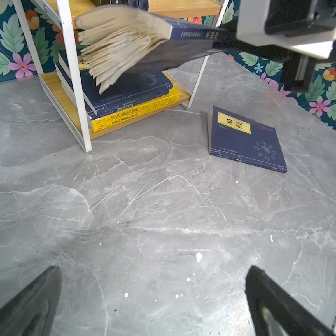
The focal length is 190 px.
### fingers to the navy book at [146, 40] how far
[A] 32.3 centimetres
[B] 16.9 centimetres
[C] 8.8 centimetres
B

